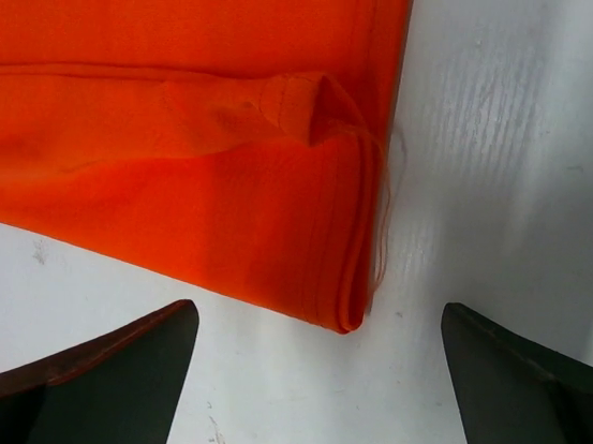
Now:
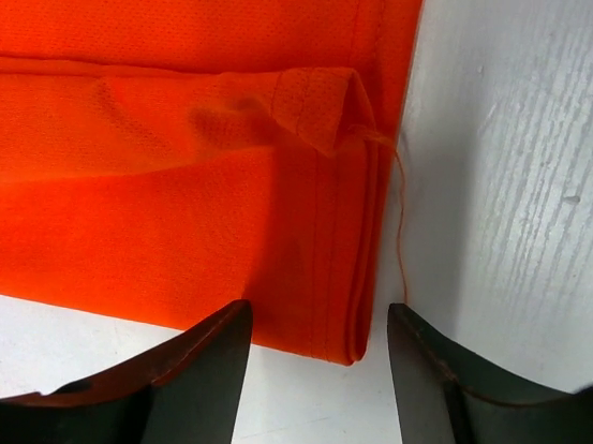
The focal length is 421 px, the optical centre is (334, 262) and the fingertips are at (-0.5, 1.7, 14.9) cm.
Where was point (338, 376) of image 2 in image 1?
[352, 348]
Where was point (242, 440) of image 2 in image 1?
[269, 406]
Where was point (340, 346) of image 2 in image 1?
[332, 315]
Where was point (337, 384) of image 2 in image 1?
[351, 356]
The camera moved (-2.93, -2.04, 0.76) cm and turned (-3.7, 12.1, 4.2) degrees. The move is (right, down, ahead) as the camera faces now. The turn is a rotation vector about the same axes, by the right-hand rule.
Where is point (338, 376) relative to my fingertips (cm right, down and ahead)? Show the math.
Match in image 1: (352, 348)
Lens distortion: small
Corrected for the turn = (352, 348) rotated by (3.7, -12.1, -4.2) degrees = (268, 323)
Shift in x = 268 - 338 = -70 px
Pixels from centre = 268 - 334 = -66 px
Depth = (focal length × move right - pixels from centre × move ahead) / shift = (421 × (-2.93) - (-66) × 0.76) / (-70) = (-1233.53 - (-50.16)) / (-70) = -1183.37 / (-70) = 16.9 cm
Right of the camera = (x - centre x) × depth / focal length = (338 - 334) × 16.9 / 421 = 0.2 cm
Down from the camera = (y - centre y) × depth / focal length = (376 - 262) × 16.9 / 421 = 4.6 cm
Offset = (right, down, depth) - fingertips = (0.2, 4.6, 16.9) - (-0.5, 1.7, 14.9) = (0.7, 2.9, 2.0) cm
Is that point where the fingertips would close? no
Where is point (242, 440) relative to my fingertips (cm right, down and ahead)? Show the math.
Match in image 1: (269, 406)
Lens distortion: small
Corrected for the turn = (269, 406) rotated by (3.7, -12.1, -4.2) degrees = (186, 391)
Shift in x = 186 - 242 = -56 px
Pixels from centre = 186 - 334 = -148 px
Depth = (focal length × move right - pixels from centre × move ahead) / shift = (421 × (-2.93) - (-148) × 0.76) / (-56) = (-1233.53 - (-112.48)) / (-56) = -1121.05 / (-56) = 20.0 cm
Right of the camera = (x - centre x) × depth / focal length = (242 - 334) × 20.0 / 421 = -4.4 cm
Down from the camera = (y - centre y) × depth / focal length = (440 - 262) × 20.0 / 421 = 8.5 cm
Offset = (right, down, depth) - fingertips = (-4.4, 8.5, 20.0) - (-0.5, 1.7, 14.9) = (-3.9, 6.8, 5.1) cm
Is that point where the fingertips would close? no
